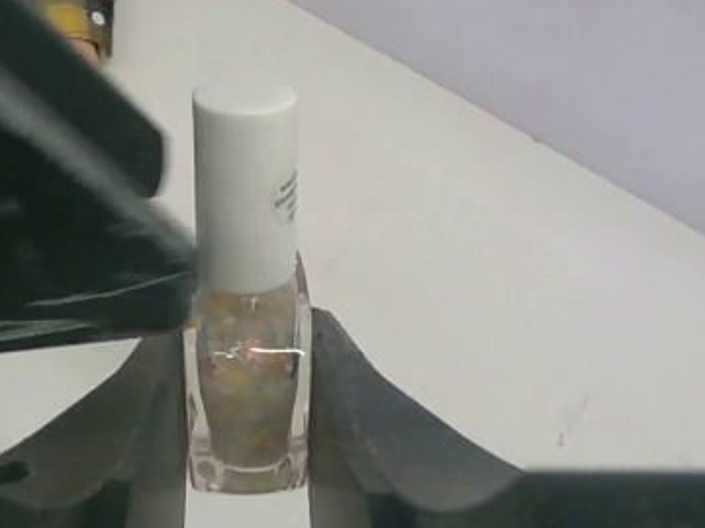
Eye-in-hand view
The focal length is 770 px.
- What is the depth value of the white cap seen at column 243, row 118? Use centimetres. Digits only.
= 10.9
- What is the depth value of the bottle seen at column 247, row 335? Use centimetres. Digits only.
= 12.0
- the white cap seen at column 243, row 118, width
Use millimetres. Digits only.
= 15
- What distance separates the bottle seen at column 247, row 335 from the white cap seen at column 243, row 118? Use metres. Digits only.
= 0.034
